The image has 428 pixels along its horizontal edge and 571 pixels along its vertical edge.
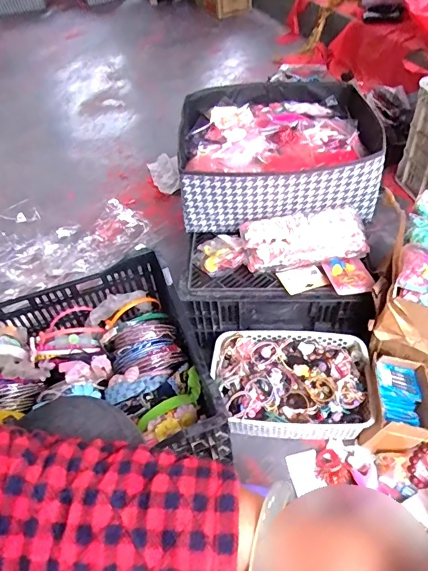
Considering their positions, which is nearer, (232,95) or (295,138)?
(295,138)

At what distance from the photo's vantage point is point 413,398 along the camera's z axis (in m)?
0.74

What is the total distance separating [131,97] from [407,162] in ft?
4.29

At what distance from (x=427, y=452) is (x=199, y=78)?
1.86m

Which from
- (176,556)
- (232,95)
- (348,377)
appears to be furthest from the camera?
(232,95)

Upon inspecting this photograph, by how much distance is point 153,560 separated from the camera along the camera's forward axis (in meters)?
0.25

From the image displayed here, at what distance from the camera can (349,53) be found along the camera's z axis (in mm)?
1754

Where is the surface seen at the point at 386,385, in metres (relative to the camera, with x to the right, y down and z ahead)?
(0.305, 0.177, 0.742)

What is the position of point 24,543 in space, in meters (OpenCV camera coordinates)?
(-0.114, 0.155, 0.255)

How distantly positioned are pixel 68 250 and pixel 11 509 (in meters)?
0.97

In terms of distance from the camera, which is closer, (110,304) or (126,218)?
(110,304)

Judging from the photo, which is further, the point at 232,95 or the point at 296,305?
the point at 232,95

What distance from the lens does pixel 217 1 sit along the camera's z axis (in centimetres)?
227.4

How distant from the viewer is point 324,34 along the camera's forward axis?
1.86 m

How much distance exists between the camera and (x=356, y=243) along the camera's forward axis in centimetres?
80.2

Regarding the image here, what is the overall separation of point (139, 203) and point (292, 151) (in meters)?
0.64

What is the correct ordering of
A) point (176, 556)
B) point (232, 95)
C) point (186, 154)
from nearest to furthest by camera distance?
point (176, 556)
point (186, 154)
point (232, 95)

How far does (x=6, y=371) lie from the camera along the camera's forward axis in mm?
797

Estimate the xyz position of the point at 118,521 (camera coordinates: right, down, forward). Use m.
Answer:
(-0.058, 0.144, 0.257)

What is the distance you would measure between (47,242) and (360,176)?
834 millimetres

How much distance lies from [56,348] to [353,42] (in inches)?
66.12

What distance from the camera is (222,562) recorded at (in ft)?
0.81

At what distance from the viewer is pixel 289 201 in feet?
2.72
